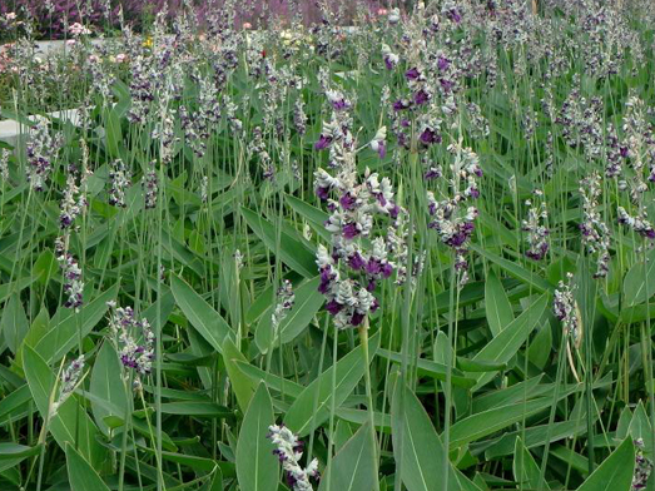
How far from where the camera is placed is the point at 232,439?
1992mm

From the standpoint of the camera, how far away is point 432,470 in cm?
150

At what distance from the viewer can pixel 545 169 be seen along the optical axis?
3.91m

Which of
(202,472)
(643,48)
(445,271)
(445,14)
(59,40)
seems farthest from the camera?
(59,40)

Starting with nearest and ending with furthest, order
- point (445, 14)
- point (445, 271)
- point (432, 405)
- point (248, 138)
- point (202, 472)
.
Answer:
point (445, 14) → point (202, 472) → point (432, 405) → point (445, 271) → point (248, 138)

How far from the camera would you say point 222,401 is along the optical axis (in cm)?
227

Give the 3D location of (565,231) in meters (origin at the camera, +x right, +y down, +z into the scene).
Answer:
(0.83, -0.05, 3.12)

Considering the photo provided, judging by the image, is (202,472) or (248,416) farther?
(202,472)

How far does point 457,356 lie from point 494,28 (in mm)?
2267

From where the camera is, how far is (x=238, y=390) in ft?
6.68

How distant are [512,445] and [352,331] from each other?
573 mm

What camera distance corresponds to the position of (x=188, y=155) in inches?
175

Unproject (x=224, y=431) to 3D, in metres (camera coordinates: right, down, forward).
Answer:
(-0.24, 0.43, 2.15)

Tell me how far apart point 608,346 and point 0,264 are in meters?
1.81

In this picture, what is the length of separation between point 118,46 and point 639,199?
5.10m

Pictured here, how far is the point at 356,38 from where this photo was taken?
5.82 m

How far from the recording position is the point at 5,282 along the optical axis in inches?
126

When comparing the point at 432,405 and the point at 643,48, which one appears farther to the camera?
the point at 643,48

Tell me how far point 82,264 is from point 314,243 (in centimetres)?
74

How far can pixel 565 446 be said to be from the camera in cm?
205

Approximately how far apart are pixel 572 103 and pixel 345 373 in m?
1.36

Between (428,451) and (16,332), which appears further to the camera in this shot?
(16,332)

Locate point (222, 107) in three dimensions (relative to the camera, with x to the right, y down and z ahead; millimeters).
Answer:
(-444, -585, 3840)
